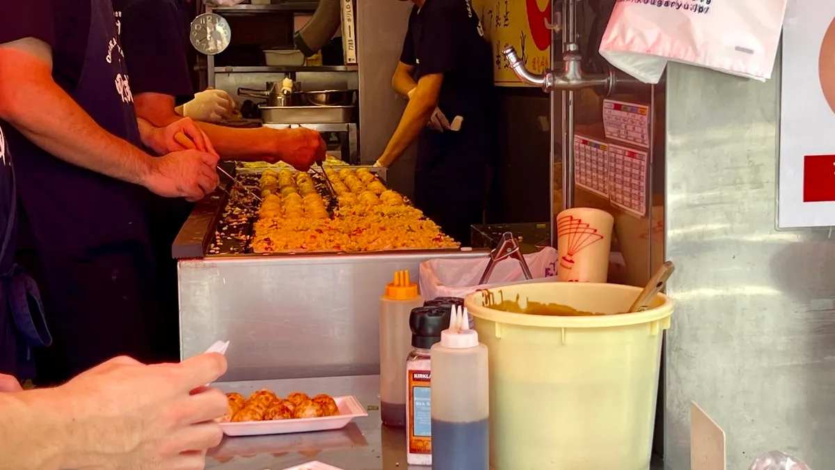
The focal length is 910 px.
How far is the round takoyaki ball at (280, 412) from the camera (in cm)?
140.7
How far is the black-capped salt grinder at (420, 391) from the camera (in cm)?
125.9
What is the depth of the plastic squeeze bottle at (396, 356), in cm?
142.5
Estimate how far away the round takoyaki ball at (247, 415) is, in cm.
139.7
